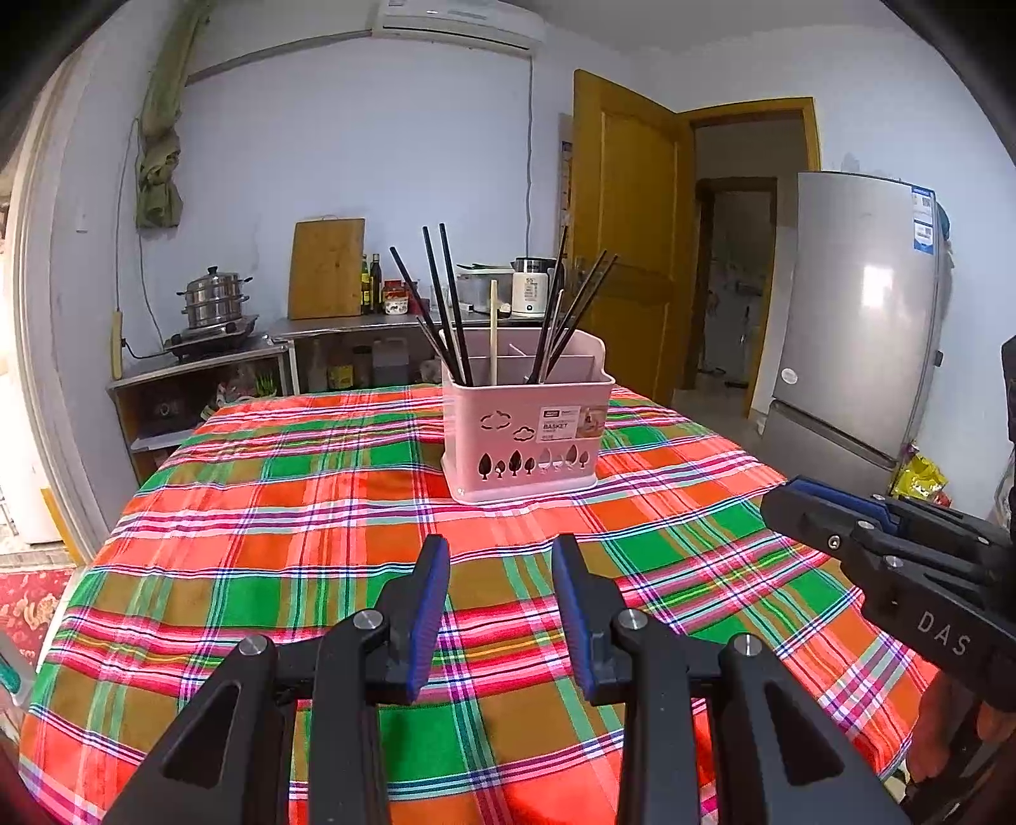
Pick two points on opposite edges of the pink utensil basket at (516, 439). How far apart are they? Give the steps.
True size: about 17.2 cm
Opposite edges: (527, 498), (528, 327)
Size in pixels = sqrt((528 - 527)^2 + (498 - 327)^2) = 171 px
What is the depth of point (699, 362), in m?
3.316
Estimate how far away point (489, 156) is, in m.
1.497
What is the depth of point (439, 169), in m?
1.446
